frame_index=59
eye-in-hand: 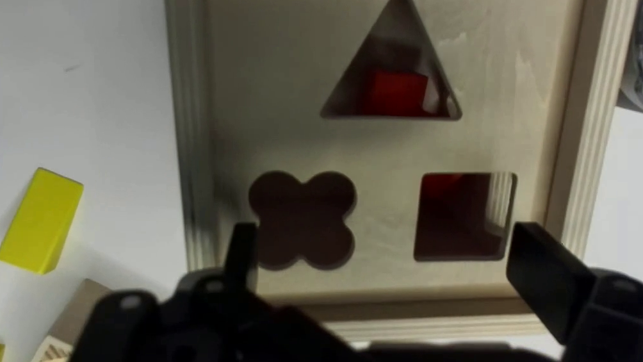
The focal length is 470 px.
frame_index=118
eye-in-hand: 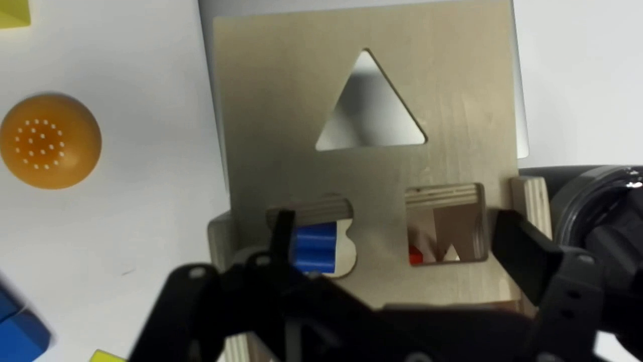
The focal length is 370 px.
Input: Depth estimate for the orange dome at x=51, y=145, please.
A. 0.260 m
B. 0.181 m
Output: A
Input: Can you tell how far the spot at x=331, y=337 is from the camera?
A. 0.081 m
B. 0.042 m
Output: A
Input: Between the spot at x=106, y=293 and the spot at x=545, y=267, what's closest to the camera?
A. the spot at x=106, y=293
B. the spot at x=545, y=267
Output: B
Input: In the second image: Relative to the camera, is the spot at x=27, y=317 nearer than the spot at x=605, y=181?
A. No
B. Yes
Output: A
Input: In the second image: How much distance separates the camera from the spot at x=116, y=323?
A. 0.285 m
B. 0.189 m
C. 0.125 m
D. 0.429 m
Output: A
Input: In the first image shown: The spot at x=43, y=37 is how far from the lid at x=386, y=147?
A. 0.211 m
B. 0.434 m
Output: A
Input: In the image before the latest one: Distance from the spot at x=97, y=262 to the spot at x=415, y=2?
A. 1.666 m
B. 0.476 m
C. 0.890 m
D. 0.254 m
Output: D
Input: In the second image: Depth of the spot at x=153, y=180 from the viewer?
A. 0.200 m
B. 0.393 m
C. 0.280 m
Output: C
